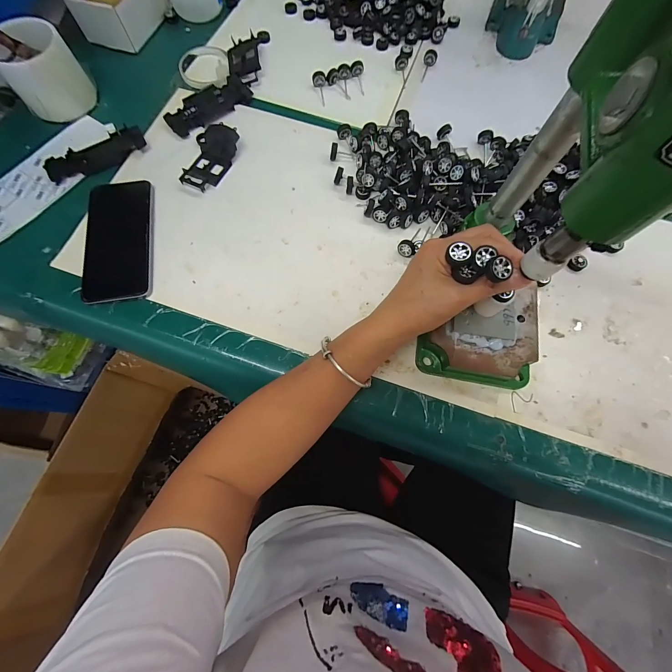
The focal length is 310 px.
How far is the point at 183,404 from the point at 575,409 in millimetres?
1028

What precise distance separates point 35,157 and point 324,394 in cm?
49.1

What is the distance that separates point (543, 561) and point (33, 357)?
143.4 cm

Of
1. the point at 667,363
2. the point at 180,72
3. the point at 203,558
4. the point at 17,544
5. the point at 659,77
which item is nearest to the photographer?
the point at 659,77

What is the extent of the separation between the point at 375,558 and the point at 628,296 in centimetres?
42.1

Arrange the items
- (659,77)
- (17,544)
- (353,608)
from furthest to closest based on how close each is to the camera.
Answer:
(17,544) > (353,608) > (659,77)

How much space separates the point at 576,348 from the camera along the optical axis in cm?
34.5

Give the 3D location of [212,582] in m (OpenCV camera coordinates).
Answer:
(-0.078, 0.155, 0.197)

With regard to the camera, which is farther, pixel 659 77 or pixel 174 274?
pixel 174 274

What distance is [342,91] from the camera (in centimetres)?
46.4

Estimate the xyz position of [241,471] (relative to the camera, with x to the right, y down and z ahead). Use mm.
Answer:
(-79, 113, 261)

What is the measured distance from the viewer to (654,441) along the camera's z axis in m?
0.317

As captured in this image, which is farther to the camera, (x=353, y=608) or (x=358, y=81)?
(x=358, y=81)

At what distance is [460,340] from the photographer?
314 millimetres

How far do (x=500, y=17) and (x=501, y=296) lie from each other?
1.726 feet

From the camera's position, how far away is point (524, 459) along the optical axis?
0.312m

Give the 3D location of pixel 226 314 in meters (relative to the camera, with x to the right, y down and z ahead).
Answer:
(-0.122, -0.024, 0.350)

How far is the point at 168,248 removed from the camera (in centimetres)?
37.3

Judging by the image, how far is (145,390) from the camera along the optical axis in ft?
2.586

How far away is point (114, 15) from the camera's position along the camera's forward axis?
17.24 inches

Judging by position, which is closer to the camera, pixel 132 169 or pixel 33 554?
pixel 132 169

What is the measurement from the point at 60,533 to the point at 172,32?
983 mm

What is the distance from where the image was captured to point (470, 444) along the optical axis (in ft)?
1.042
